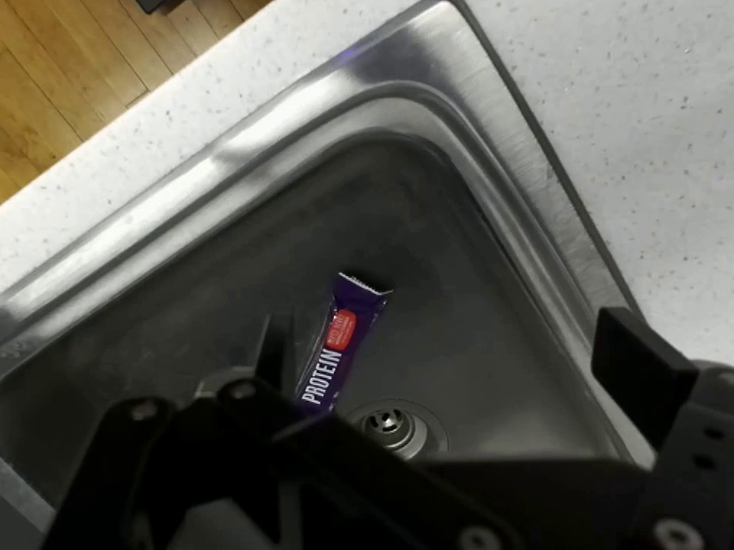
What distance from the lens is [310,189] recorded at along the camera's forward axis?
0.439m

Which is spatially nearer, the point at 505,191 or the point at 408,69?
the point at 408,69

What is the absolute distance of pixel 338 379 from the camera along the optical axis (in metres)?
0.488

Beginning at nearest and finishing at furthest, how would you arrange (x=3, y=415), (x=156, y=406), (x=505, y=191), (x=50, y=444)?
(x=156, y=406), (x=505, y=191), (x=3, y=415), (x=50, y=444)

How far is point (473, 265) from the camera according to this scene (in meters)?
0.479

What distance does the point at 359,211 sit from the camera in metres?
0.453

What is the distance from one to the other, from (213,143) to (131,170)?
0.162ft

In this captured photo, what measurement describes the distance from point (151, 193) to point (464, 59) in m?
0.187

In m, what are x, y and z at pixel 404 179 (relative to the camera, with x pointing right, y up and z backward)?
(0.029, 0.075, -0.437)

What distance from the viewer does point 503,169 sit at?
320mm

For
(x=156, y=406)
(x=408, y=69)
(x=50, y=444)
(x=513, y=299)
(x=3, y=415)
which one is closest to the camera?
(x=156, y=406)

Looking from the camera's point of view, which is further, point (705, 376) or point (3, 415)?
point (3, 415)

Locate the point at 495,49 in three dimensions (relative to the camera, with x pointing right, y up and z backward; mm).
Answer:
(68, 121, -301)

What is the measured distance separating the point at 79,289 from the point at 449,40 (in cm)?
25.6

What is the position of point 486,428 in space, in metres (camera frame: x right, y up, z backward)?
(0.113, -0.146, -0.541)

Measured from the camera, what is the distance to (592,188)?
33.1 centimetres

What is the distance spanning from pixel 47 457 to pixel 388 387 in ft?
0.924

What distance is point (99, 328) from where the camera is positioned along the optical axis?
1.526 feet

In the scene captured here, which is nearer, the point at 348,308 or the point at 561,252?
the point at 561,252

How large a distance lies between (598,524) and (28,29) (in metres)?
1.281

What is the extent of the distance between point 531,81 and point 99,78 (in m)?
1.031

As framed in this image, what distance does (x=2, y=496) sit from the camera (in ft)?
1.267

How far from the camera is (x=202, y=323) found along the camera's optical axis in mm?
479
